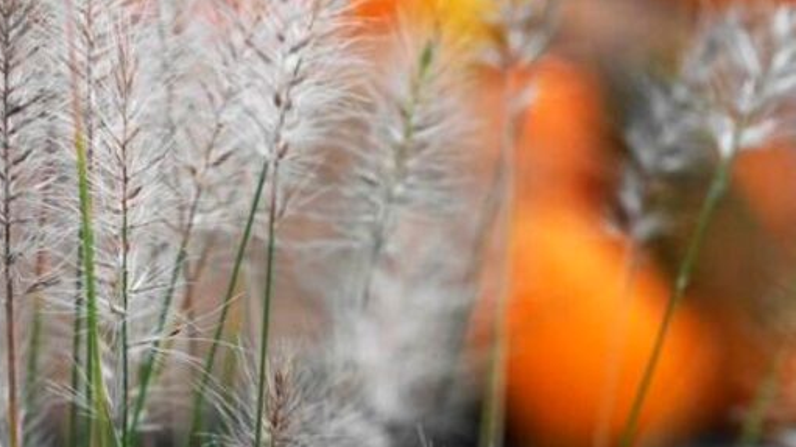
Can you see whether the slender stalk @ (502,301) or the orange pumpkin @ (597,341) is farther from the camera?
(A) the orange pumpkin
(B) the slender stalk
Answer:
(A) the orange pumpkin
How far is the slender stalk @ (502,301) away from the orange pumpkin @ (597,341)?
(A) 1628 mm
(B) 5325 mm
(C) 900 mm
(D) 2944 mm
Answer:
(C) 900 mm
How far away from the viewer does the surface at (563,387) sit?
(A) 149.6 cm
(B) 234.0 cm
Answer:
(B) 234.0 cm
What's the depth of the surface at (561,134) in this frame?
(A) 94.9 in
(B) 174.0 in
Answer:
(A) 94.9 in
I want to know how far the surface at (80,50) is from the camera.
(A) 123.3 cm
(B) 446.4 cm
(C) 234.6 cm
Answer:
(A) 123.3 cm
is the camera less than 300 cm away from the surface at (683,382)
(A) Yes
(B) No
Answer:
(A) Yes
